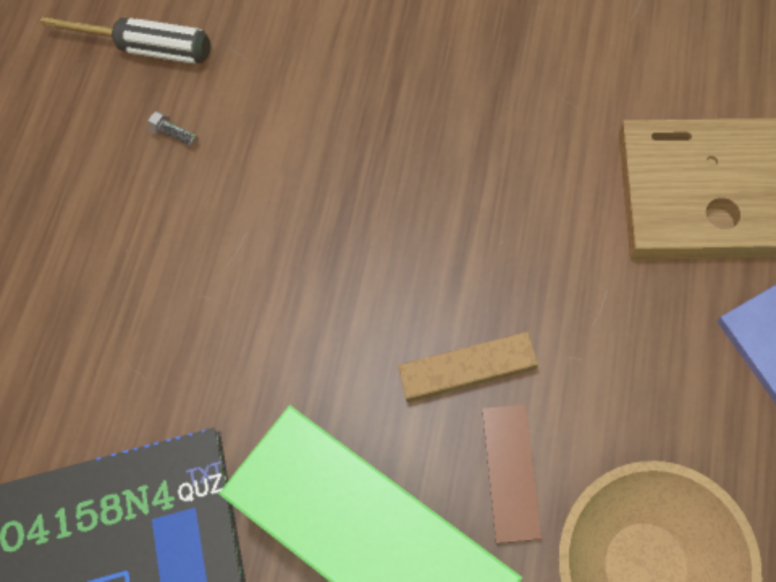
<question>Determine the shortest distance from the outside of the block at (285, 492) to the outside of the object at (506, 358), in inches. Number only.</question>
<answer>1.6</answer>
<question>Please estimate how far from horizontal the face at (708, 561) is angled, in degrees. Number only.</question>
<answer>51</answer>
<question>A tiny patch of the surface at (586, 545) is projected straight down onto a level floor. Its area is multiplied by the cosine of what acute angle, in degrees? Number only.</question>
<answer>54</answer>
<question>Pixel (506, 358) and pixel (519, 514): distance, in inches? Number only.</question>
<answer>3.3</answer>
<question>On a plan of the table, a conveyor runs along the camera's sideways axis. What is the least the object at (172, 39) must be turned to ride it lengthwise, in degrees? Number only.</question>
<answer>13</answer>
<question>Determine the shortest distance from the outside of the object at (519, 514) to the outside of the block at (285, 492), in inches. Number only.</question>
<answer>0.3</answer>
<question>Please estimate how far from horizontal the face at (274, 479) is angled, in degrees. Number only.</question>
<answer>0</answer>
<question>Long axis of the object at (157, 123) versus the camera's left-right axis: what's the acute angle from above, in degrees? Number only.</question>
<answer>31</answer>
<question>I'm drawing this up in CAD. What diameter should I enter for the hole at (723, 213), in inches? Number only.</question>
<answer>0.8</answer>
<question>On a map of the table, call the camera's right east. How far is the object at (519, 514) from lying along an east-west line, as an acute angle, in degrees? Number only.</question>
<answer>87</answer>
